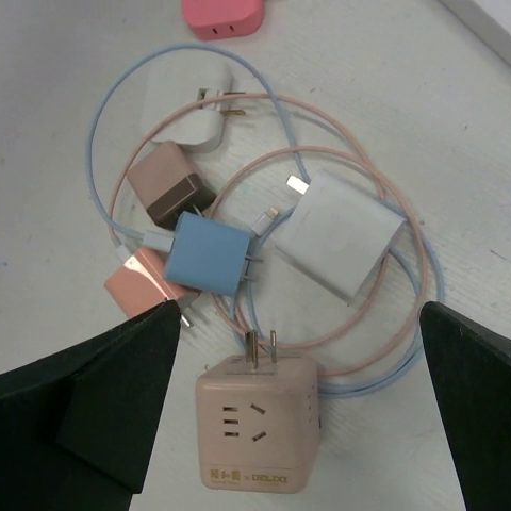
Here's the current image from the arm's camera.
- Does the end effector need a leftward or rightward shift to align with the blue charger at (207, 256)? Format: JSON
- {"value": "left"}
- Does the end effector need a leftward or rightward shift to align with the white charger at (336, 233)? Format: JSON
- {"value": "right"}
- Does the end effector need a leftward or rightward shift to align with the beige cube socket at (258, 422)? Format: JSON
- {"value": "left"}
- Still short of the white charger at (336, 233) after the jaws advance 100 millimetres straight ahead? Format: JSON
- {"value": false}
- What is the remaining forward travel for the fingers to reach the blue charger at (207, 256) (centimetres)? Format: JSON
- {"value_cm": 7.5}
